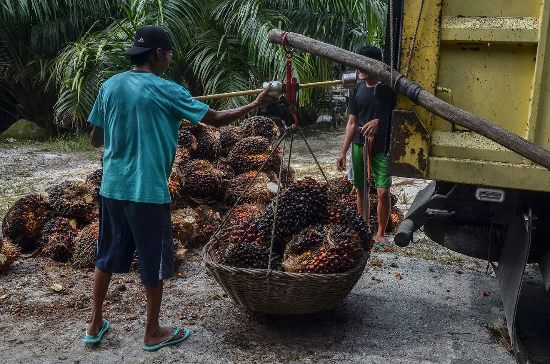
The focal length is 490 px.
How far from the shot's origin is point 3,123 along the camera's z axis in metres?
12.5

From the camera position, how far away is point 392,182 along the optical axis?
7219 mm

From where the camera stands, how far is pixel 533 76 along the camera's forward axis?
8.35 feet

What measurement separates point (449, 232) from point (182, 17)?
7.80 meters

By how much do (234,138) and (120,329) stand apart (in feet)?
9.78

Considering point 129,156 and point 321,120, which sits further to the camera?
point 321,120

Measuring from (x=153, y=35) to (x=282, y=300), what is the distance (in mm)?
1688

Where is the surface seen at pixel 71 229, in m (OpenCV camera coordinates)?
(-1.84, 0.43, 4.46)

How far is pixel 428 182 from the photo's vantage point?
23.7ft

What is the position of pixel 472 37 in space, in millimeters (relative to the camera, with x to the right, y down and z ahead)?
(1033, -759, 2580)

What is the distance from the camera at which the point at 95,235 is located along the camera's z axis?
4.23 metres

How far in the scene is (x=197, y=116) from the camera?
2.78 m

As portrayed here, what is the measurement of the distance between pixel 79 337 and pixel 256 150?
2823mm

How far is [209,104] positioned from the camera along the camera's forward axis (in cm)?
947

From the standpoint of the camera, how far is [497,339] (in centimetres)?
301

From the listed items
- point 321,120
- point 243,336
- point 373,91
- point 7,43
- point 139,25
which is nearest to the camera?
point 243,336

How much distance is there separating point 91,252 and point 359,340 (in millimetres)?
2397

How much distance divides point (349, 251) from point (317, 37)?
8.12m

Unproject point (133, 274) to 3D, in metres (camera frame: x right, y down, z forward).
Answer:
(-1.17, 0.77, 4.07)

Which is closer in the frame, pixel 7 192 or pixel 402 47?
pixel 402 47

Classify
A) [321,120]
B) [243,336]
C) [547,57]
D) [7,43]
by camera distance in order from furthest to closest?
[321,120] → [7,43] → [243,336] → [547,57]

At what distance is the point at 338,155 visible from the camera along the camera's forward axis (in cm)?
939
